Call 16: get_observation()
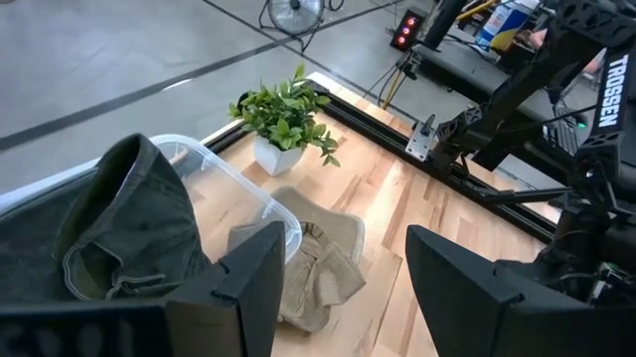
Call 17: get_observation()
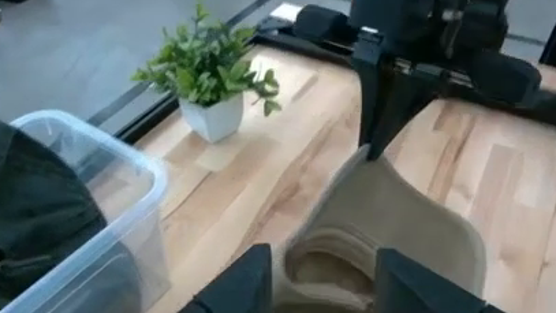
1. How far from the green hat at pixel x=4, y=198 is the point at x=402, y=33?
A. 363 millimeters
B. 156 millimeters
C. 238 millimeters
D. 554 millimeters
A. 363 millimeters
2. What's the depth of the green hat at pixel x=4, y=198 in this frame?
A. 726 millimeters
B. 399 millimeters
B. 399 millimeters
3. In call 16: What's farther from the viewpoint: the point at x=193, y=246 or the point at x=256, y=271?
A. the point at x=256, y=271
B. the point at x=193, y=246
B. the point at x=193, y=246
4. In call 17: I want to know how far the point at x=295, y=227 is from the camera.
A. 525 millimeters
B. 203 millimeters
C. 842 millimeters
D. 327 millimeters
A. 525 millimeters
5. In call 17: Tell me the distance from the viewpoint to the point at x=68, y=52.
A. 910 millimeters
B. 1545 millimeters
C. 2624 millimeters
C. 2624 millimeters
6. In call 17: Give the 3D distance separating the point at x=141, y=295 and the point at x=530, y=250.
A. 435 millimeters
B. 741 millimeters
A. 435 millimeters
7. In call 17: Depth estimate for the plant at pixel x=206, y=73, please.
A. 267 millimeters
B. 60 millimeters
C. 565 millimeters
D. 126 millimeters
C. 565 millimeters
